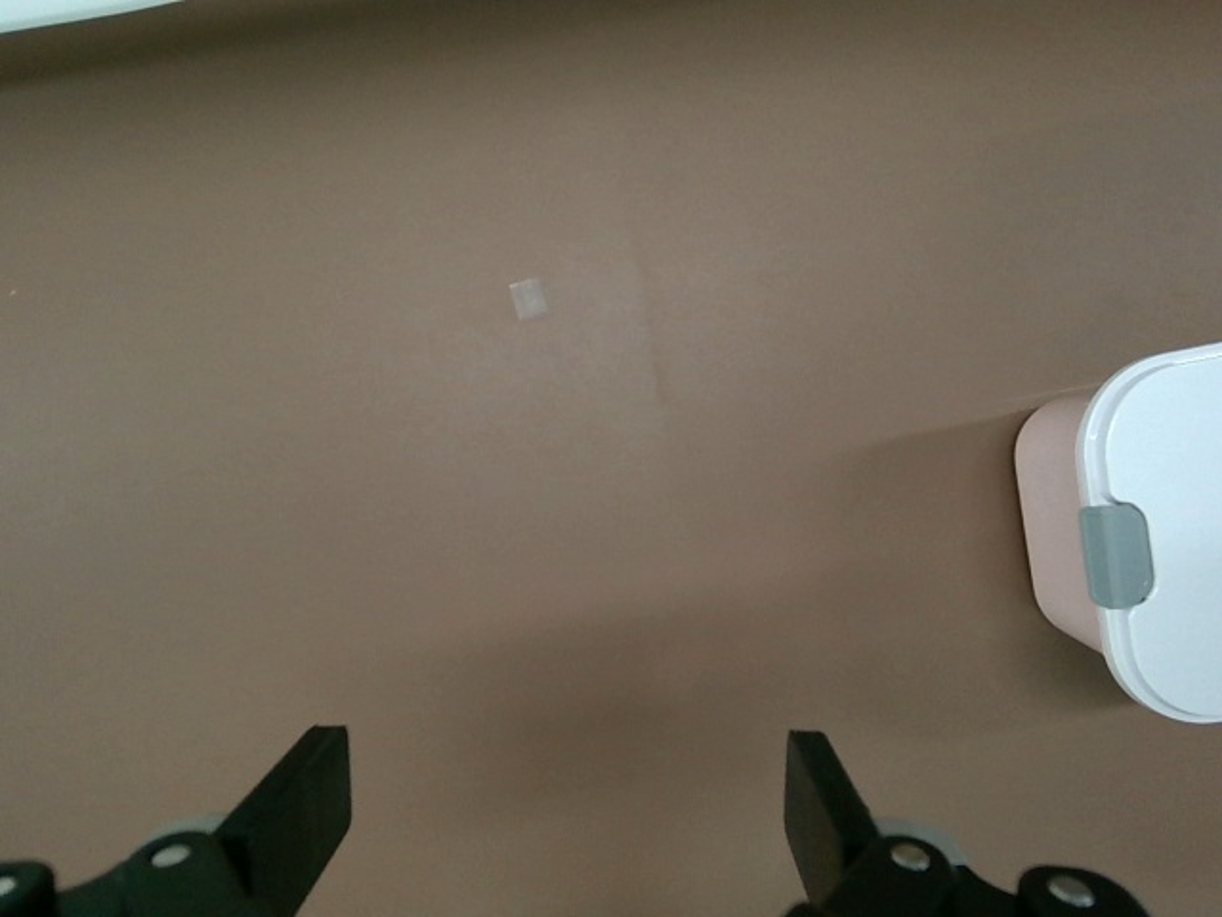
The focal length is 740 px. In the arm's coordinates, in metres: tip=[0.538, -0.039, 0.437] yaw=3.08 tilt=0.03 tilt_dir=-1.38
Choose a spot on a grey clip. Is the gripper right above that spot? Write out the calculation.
Grey clip: at (1117, 554)
Where the gripper would land: (609, 510)
Offset right in the image ≈ 0.316 m
Offset up in the image ≈ -0.015 m
Image right, in the arm's axes = (cos(yaw), sin(yaw)) = (cos(3.08), sin(3.08)) = (-0.998, 0.062)
Image up, in the arm's axes = (-sin(yaw), cos(yaw)) = (-0.062, -0.998)
Move = offset right * image right + offset up * image up = 0.316 * (-0.998, 0.062) + (-0.015) * (-0.062, -0.998) = (-0.314, 0.035) m
Goal = tip + move = (0.538, -0.039) + (-0.314, 0.035) = (0.224, -0.004) m
Distance to move = sqrt((-0.314)^2 + 0.035^2) = 0.316 m
Lined up (within 0.02 m)? 0.316 >= 0.02, so no
